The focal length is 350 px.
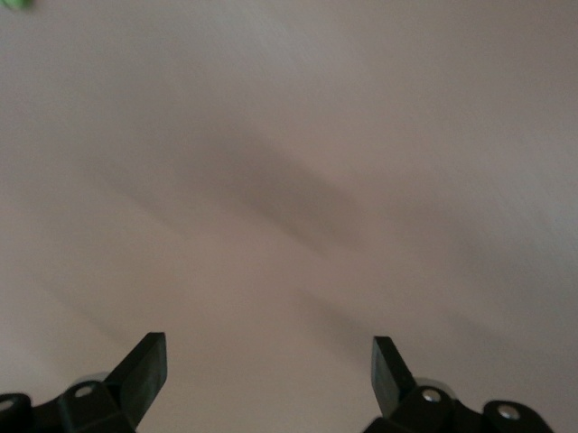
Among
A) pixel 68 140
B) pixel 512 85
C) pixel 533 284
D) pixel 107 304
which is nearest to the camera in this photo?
pixel 512 85

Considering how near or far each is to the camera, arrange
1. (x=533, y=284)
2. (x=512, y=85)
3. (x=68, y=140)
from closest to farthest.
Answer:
(x=512, y=85) < (x=533, y=284) < (x=68, y=140)

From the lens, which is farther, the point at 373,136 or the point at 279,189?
the point at 279,189

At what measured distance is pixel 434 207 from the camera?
0.716 feet

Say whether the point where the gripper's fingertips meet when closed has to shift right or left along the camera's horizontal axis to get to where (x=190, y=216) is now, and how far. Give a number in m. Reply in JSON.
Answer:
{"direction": "left", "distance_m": 0.067}

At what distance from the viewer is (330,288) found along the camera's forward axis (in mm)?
250

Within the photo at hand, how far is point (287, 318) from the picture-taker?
0.265m

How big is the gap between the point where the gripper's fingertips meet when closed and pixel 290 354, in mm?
116

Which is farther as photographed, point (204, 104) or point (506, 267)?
point (204, 104)

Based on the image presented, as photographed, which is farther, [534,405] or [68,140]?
[68,140]

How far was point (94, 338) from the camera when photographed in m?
0.324

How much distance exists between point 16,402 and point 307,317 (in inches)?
7.37

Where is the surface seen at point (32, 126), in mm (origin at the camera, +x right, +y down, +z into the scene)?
(-211, -76, 282)

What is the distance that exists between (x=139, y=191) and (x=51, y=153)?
0.085 metres

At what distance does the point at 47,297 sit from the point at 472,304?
36.3cm

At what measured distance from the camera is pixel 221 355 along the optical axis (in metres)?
0.290

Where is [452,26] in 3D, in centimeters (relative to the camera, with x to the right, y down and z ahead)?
(8.9, -10.7, 19.2)

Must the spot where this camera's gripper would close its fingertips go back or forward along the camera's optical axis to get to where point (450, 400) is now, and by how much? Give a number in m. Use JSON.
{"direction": "back", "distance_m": 0.062}

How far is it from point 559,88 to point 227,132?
0.643 feet

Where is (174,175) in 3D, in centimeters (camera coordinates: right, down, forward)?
(-8.7, -3.3, 25.9)

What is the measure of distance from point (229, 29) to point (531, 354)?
0.939 ft

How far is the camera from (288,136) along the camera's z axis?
0.231 m

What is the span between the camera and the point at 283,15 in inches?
8.38

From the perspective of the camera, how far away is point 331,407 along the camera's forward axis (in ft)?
0.901

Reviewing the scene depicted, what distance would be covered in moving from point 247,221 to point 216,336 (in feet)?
0.341

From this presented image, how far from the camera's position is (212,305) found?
0.918ft

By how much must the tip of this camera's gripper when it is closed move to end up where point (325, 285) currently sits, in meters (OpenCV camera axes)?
(0.034, -0.016, 0.086)
